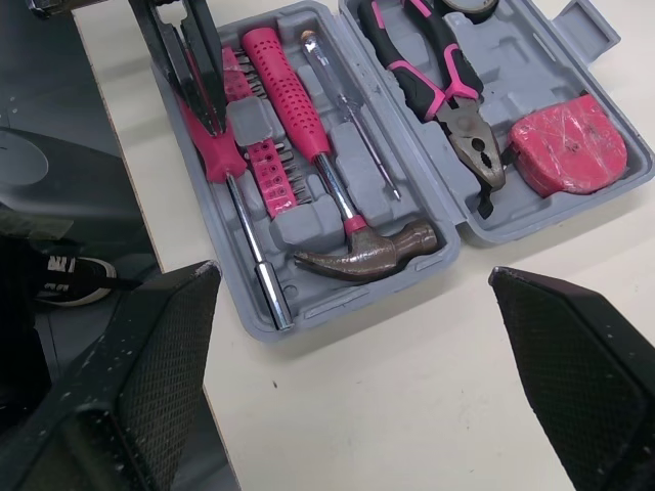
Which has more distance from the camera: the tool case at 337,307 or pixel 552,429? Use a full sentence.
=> Between the tool case at 337,307 and pixel 552,429, the one that lies farther from the camera is the tool case at 337,307.
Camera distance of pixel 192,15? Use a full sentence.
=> Pixel 192,15 is at a depth of 19 cm.
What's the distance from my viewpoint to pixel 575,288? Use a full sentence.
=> The depth at pixel 575,288 is 8 cm.
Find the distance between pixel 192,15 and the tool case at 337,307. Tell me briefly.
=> Straight-line distance, pixel 192,15 to the tool case at 337,307: 16 cm.
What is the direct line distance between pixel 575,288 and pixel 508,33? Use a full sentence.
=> As the crow flies, pixel 575,288 to pixel 508,33 is 26 cm.
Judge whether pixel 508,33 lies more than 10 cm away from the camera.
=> Yes.
